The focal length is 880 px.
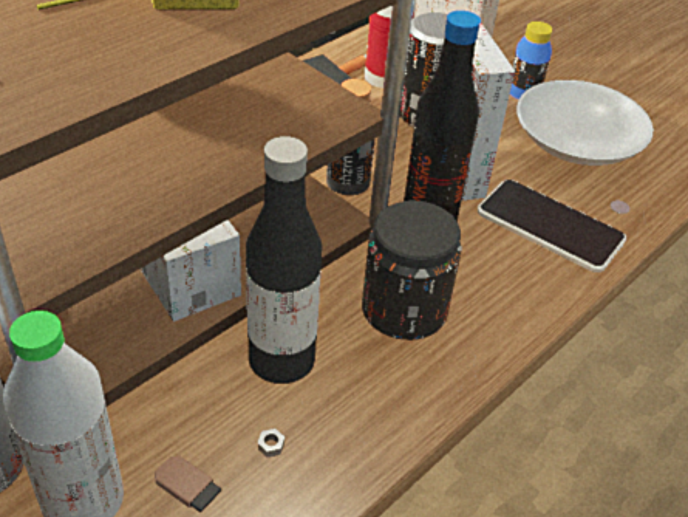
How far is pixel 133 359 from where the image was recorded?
0.754 m

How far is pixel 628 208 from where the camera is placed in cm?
96.7

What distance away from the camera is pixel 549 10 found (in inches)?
50.54

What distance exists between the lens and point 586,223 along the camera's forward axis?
0.934 m

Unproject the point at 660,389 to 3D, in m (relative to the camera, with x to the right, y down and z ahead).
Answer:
(0.682, 0.281, 1.889)

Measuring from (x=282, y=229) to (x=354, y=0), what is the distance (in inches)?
7.47

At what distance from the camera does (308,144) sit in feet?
2.527

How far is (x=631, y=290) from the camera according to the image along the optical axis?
2102mm

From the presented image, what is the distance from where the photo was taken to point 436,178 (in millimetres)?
866

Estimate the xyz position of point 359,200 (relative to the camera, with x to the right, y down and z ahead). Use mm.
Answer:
(17, -63, 951)

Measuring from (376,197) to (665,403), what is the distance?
4.081ft

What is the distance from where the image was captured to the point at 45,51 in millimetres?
610

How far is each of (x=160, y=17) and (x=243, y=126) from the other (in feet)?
0.497
